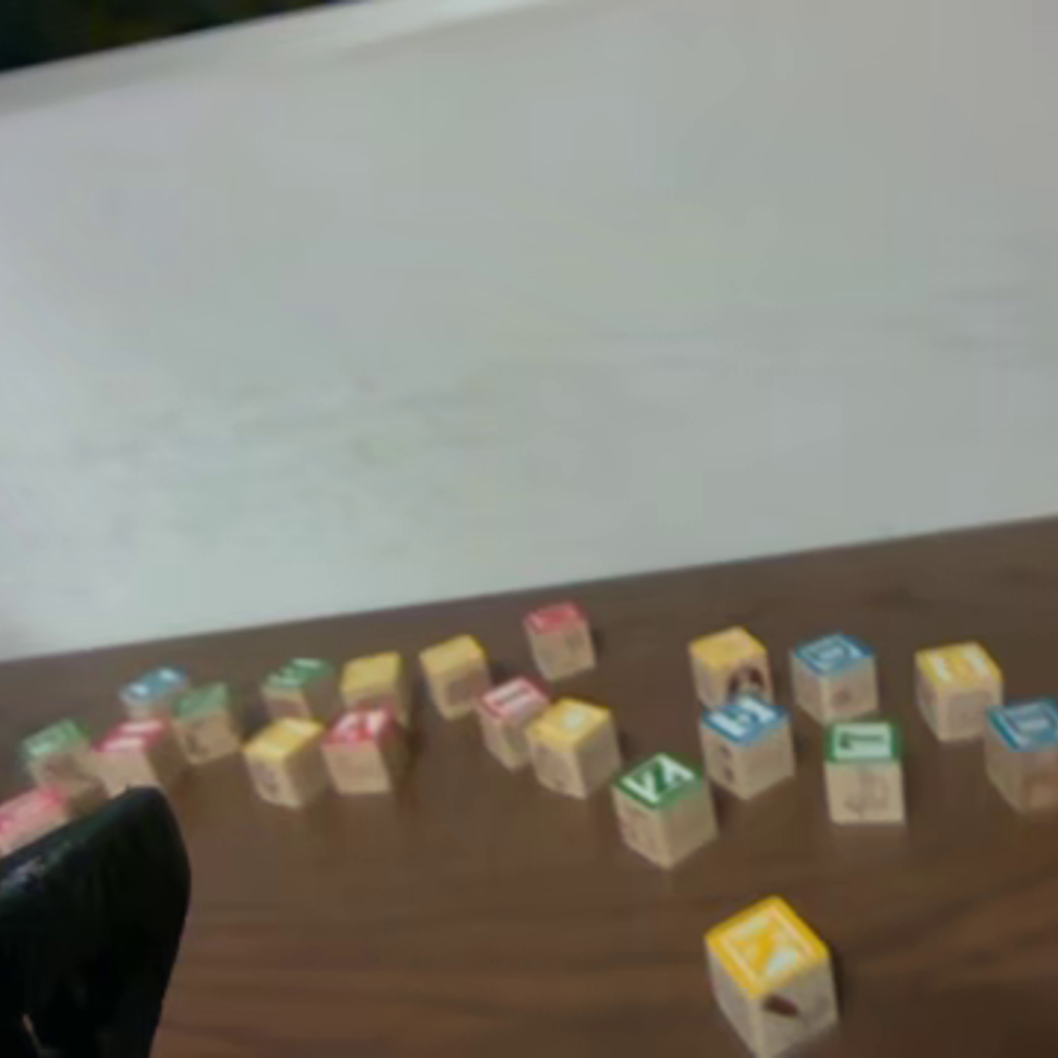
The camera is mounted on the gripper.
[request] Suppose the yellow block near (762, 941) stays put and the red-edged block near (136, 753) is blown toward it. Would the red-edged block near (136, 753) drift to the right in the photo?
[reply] yes
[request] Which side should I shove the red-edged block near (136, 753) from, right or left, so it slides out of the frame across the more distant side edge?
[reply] left
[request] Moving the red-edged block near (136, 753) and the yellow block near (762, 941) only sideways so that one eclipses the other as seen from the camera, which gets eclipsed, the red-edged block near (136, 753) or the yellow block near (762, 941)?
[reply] the red-edged block
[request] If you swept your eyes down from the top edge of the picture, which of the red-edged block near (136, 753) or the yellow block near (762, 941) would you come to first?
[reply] the red-edged block
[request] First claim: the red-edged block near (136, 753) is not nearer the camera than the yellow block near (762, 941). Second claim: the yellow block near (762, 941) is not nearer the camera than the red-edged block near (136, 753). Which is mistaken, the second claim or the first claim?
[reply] the second claim
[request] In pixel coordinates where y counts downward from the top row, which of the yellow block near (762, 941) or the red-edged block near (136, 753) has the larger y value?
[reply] the yellow block
